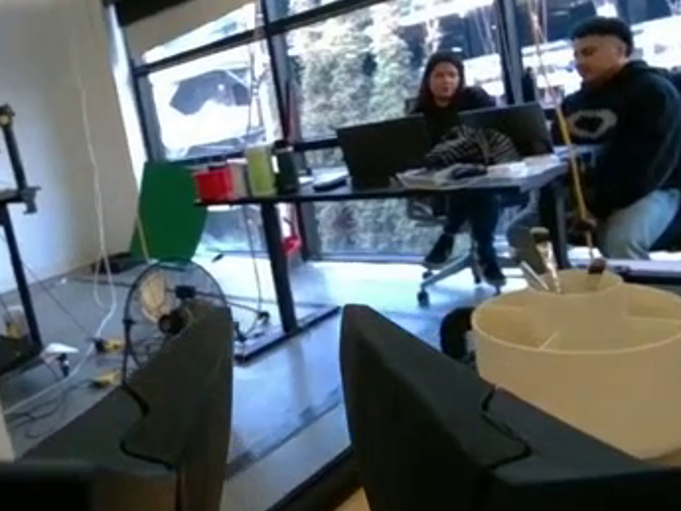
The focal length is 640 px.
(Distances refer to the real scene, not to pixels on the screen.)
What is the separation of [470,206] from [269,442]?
1521 millimetres

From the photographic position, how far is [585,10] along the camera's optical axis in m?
3.28

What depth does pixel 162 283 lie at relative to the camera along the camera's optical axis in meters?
2.78

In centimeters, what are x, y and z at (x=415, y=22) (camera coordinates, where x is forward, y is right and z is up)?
(363.7, 40.9, 130.9)

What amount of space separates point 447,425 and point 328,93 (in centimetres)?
407.0

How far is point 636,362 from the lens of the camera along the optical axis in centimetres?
44.2

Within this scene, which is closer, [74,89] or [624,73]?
[624,73]

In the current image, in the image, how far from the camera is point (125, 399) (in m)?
0.07

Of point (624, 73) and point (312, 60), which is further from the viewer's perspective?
point (312, 60)

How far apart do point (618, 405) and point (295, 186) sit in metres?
2.35

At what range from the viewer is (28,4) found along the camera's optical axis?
4039mm

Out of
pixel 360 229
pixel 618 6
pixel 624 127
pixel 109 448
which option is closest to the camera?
pixel 109 448

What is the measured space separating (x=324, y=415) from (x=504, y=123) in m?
1.27

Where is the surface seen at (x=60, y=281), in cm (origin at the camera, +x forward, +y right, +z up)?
(445.1, -205.8, -19.4)

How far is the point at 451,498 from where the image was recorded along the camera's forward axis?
0.07 metres

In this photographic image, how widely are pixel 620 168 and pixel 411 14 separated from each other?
167.0 cm

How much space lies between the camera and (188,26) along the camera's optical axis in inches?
176.27

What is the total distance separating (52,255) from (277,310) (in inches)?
76.38

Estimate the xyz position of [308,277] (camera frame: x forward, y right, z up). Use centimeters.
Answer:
(419.6, -21.9, -13.8)

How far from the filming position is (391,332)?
95 millimetres

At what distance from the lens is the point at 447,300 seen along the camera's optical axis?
137.65 inches

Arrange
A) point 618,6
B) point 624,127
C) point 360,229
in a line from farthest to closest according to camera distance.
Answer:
1. point 360,229
2. point 618,6
3. point 624,127
